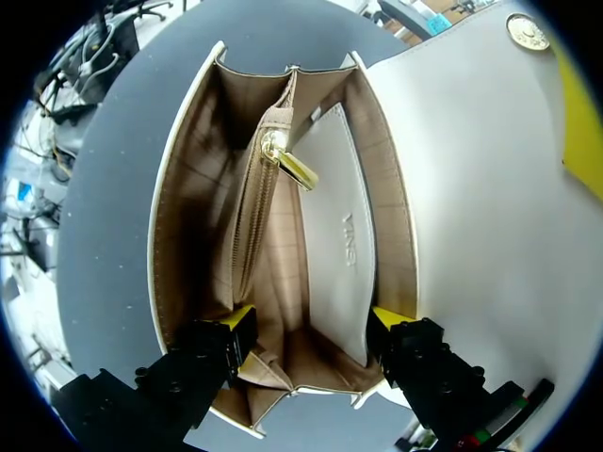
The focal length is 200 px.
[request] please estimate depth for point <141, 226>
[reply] 13.1 cm.
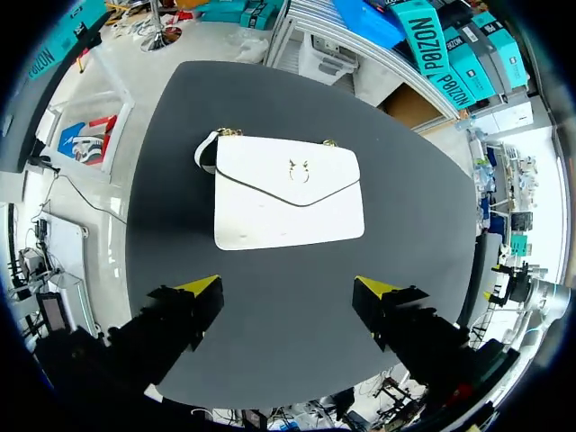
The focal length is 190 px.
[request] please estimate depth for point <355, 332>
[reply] 32.1 cm.
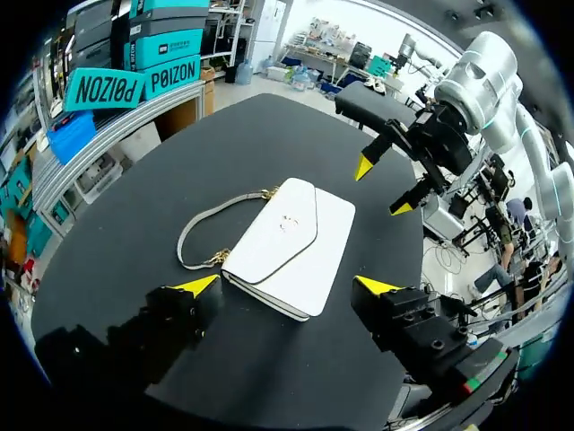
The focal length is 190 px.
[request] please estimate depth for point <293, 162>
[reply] 45.2 cm.
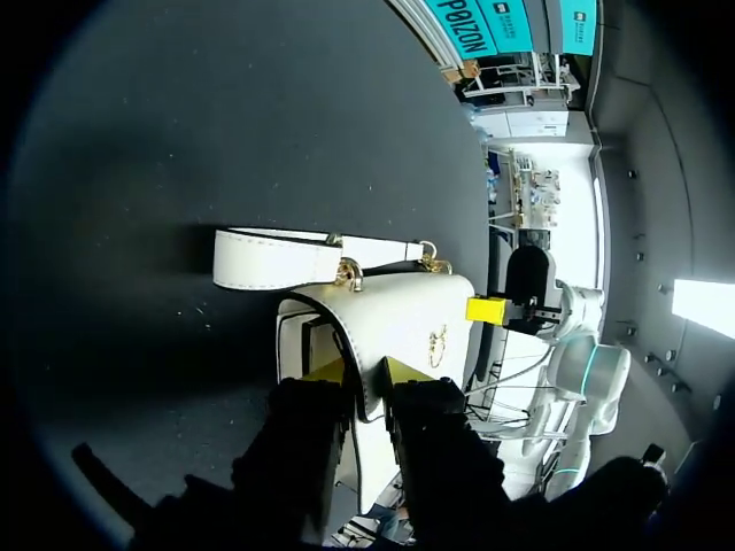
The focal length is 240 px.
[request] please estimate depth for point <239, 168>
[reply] 9.8 cm.
